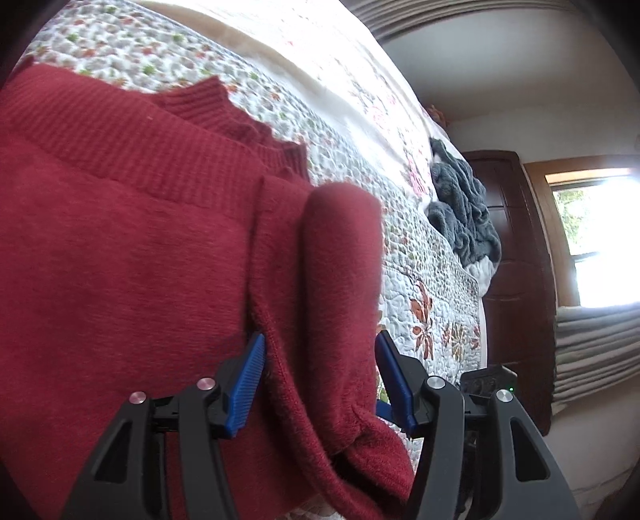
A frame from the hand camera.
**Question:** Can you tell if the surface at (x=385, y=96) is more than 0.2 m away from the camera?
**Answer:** yep

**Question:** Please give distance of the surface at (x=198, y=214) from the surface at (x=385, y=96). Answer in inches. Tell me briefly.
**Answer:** The distance from the surface at (x=198, y=214) to the surface at (x=385, y=96) is 26.3 in.

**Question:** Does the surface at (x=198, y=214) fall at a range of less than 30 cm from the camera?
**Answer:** yep

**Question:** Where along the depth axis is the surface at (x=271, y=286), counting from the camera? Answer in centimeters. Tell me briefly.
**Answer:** Along the camera's viewing axis, the surface at (x=271, y=286) is 14.1 cm out.

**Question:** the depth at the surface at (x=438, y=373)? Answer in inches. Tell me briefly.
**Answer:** Looking through the camera, the surface at (x=438, y=373) is about 18.5 in away.

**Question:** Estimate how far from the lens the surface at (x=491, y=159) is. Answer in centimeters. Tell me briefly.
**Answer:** The camera sees the surface at (x=491, y=159) at a depth of 119.9 cm.

